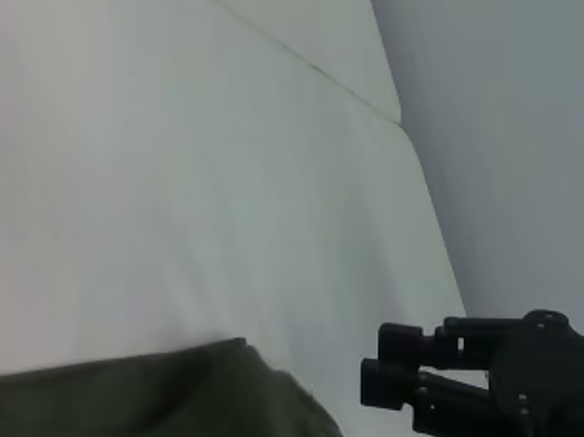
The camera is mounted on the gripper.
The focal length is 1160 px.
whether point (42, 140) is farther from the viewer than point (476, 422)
No
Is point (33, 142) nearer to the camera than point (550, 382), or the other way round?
point (33, 142)
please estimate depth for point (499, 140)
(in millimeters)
891
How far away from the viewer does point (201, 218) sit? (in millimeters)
517
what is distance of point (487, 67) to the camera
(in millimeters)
902
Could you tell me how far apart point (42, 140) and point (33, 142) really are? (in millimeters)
7
